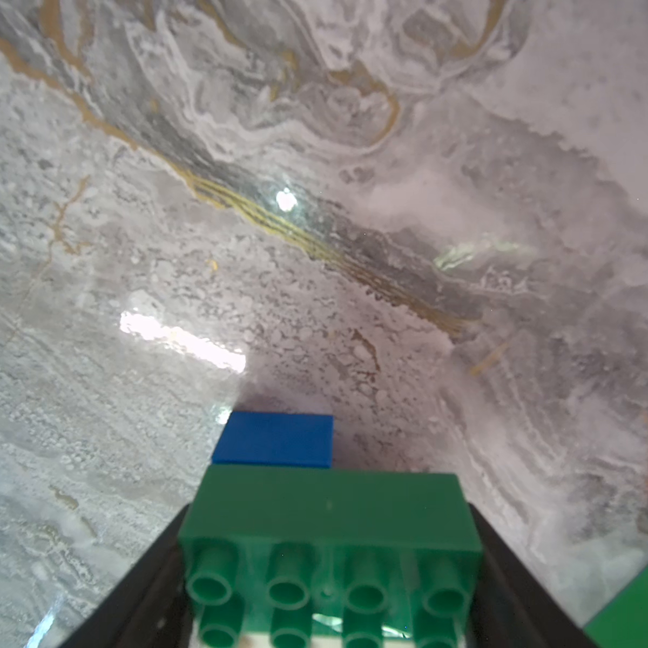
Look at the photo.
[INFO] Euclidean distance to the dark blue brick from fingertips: 0.023 meters
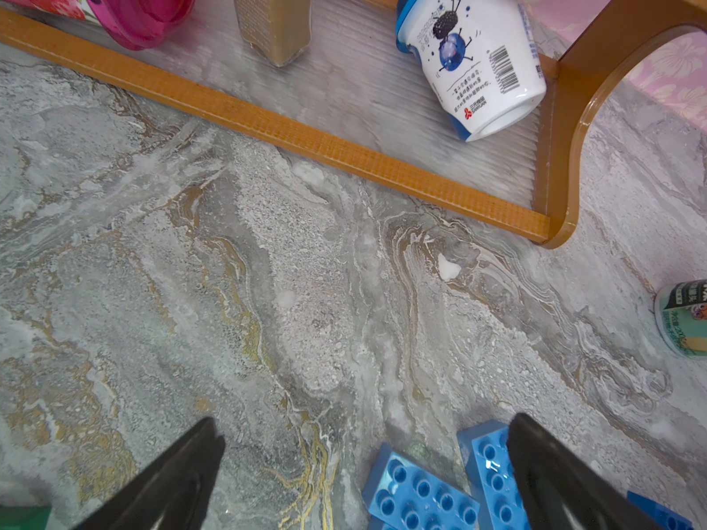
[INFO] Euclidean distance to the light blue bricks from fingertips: 0.112 meters
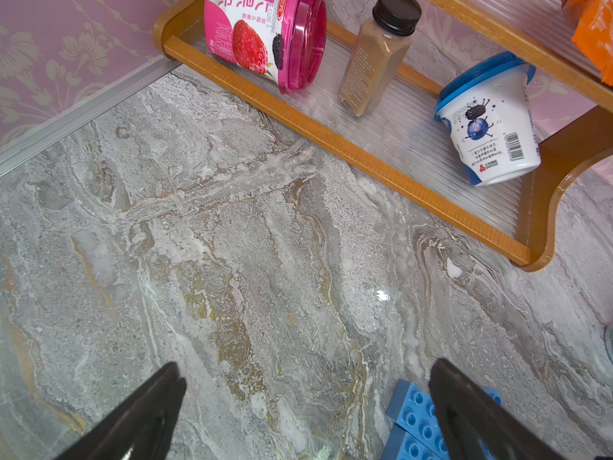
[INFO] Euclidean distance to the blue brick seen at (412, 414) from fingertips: 0.167 meters
